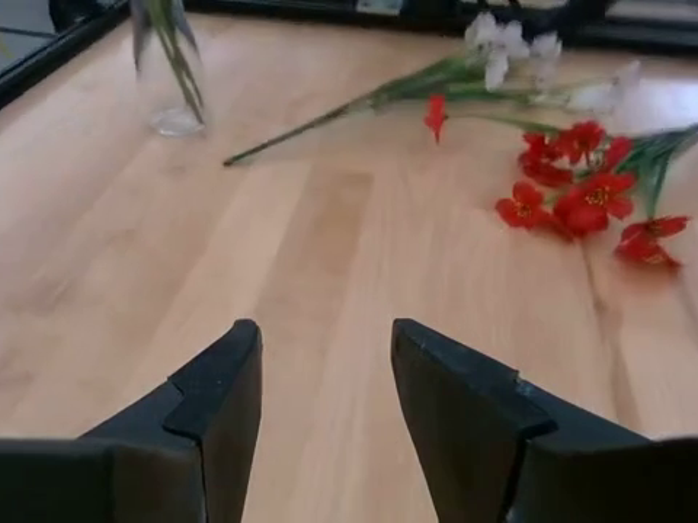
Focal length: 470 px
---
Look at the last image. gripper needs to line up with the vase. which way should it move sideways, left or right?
left
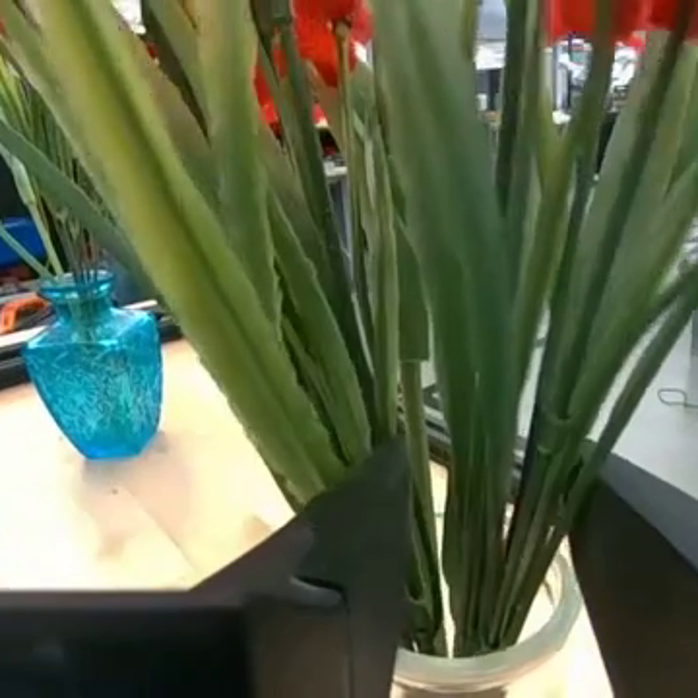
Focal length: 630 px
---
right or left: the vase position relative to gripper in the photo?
left
